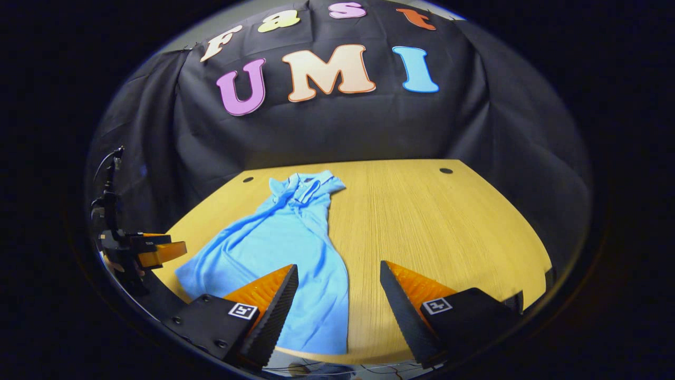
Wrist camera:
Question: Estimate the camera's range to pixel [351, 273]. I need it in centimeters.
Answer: About 25.0 centimeters

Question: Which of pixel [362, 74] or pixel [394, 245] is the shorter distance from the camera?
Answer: Pixel [394, 245]

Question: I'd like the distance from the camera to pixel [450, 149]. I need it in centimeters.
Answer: About 64.7 centimeters

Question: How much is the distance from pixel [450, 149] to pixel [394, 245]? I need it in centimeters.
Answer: About 65.8 centimeters

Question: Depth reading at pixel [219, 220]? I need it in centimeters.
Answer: About 43.4 centimeters

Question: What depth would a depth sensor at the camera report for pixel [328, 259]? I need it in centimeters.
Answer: About 28.3 centimeters

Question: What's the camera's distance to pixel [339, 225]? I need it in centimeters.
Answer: About 36.9 centimeters

